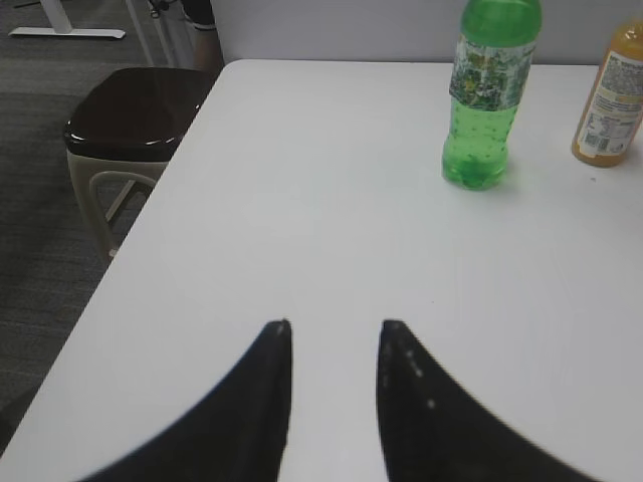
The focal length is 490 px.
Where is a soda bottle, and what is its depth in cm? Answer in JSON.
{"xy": [487, 94], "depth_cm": 40.1}
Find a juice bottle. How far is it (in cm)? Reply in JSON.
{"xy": [613, 94], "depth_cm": 43.6}
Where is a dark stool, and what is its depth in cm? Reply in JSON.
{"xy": [136, 111], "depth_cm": 88.6}
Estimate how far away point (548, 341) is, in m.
0.364
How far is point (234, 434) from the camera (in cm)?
7.2
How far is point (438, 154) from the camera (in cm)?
51.6
